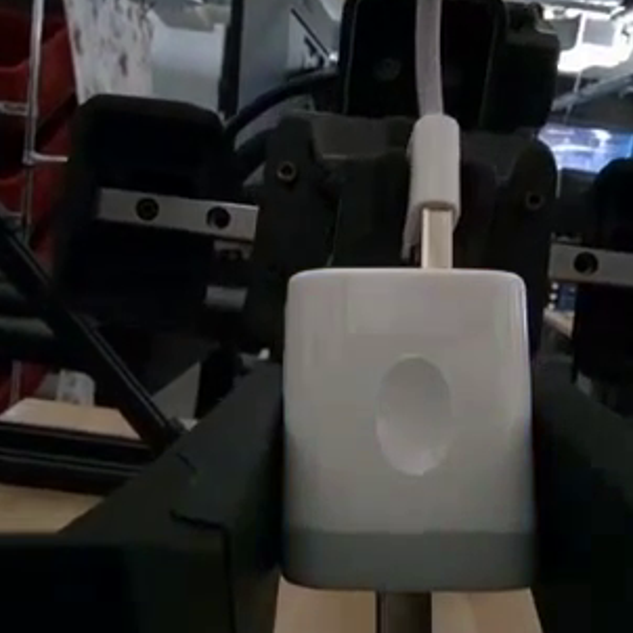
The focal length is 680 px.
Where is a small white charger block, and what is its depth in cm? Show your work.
Pixel: (409, 372)
Edge pixels: (409, 269), (409, 590)
Size in pixels = 590 − 269 = 321 px
Actual size ≈ 3.8 cm
Depth = focal length × actual size / size in pixels = 680 × 3.8 / 321 = 8.0 cm
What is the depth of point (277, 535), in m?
0.083
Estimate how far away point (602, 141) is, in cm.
510.4
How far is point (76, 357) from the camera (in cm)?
52.0
